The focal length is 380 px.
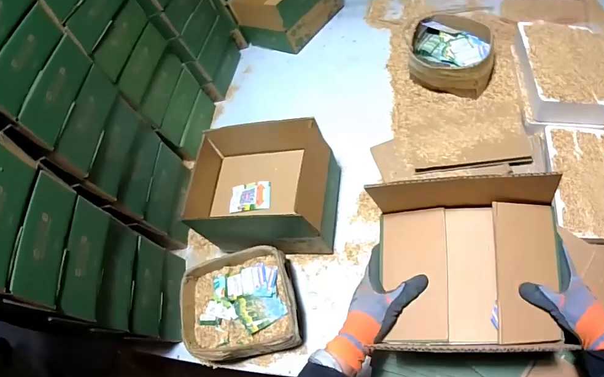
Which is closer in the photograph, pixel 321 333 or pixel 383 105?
pixel 321 333

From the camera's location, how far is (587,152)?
573mm

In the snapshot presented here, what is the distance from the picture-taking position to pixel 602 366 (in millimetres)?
297

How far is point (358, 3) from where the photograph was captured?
41.87 inches

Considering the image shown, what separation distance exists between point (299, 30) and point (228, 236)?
609mm

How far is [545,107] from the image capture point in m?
0.62

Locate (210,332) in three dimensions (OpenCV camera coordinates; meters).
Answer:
(-0.189, 0.274, 0.692)

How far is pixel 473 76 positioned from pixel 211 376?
4.894 feet

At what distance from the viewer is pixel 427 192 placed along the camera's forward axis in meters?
0.47

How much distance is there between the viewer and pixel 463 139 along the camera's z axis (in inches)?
27.41

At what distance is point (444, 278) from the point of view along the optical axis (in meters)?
0.45

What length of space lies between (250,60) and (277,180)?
523 millimetres

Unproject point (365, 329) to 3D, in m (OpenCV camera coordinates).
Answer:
(0.076, 0.177, 0.445)

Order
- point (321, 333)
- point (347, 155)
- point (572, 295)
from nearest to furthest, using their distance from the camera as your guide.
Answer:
point (572, 295)
point (321, 333)
point (347, 155)

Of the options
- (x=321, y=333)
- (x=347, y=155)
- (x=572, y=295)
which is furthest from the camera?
(x=347, y=155)

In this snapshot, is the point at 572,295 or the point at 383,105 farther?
the point at 383,105

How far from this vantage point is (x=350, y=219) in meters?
0.76

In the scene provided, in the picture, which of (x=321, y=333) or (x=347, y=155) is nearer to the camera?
(x=321, y=333)

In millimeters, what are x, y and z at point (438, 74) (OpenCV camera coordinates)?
(270, -244, 721)

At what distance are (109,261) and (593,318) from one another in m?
0.74

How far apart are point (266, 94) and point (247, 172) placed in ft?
0.97

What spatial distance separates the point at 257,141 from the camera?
2.424 feet

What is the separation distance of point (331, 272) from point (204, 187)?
0.32 metres
